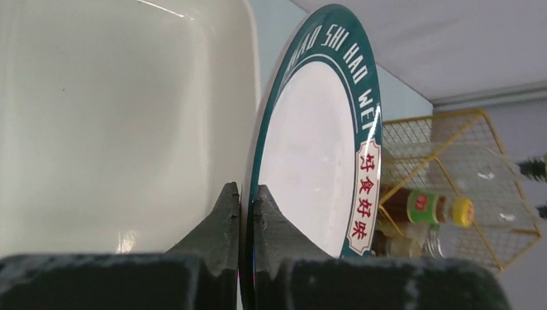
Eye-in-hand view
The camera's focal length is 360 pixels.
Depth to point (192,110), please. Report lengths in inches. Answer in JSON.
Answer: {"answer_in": 18}
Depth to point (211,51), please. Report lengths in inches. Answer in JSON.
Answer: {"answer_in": 18}
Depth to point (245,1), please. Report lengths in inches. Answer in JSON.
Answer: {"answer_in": 16}
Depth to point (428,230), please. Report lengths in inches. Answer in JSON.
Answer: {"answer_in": 18}
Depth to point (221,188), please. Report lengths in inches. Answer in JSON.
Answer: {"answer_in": 18}
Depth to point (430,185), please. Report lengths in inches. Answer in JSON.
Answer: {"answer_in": 18}
